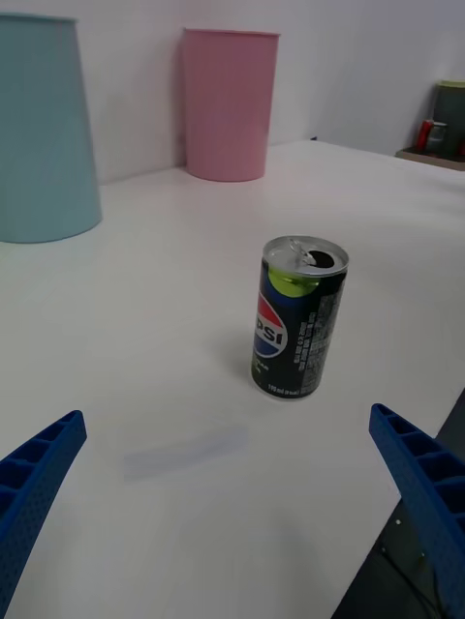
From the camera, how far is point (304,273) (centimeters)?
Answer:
Its depth is about 21.4 cm.
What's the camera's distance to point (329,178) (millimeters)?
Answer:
That's 733 mm.
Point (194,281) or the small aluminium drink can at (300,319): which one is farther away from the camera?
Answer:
Point (194,281) lies farther out.
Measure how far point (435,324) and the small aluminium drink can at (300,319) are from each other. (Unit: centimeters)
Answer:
Straight line: 19.3 cm.
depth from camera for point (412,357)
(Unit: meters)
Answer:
0.313 m, roughly.
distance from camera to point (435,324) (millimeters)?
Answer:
Around 353 mm.
